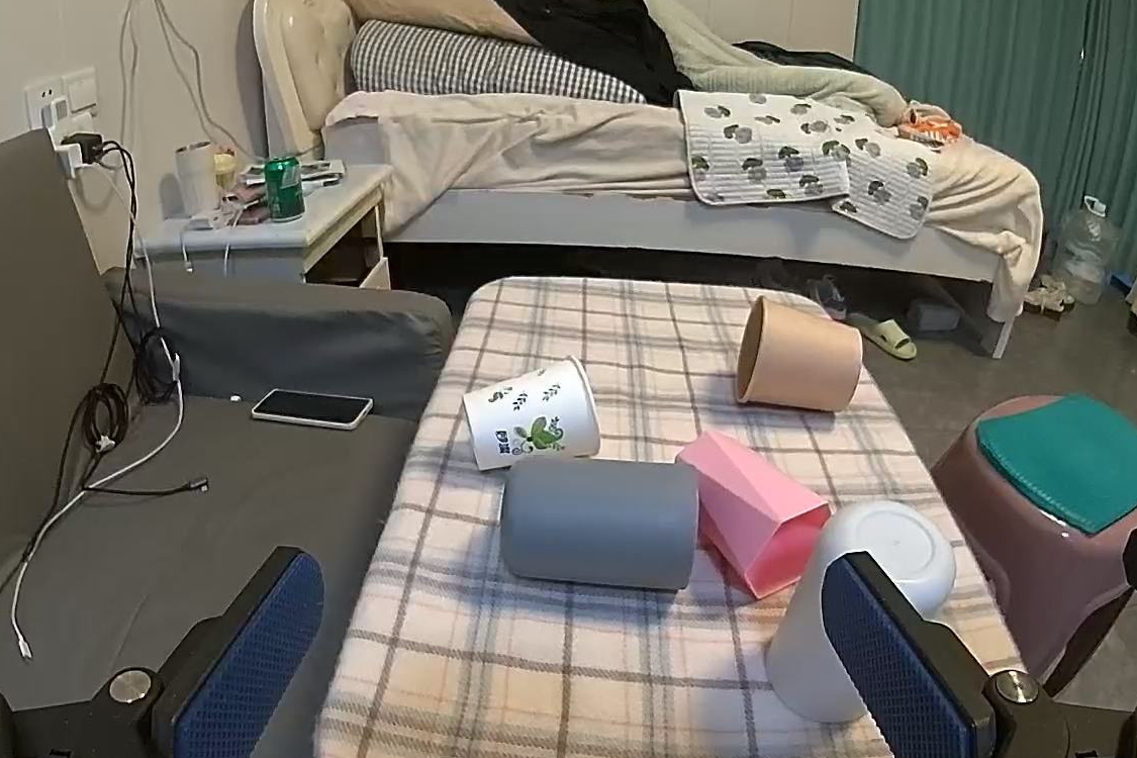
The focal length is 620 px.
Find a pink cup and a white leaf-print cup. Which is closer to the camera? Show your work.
Pink cup: at (749, 519), depth: about 31.8 cm
White leaf-print cup: at (530, 414), depth: about 39.3 cm
Comparison: 31.8 < 39.3
Answer: pink cup
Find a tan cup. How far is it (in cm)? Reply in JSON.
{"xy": [798, 353], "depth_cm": 44.9}
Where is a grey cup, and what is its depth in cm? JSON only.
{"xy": [597, 524], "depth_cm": 30.6}
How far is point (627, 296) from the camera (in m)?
0.666
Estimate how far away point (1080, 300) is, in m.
2.056
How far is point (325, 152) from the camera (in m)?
1.388
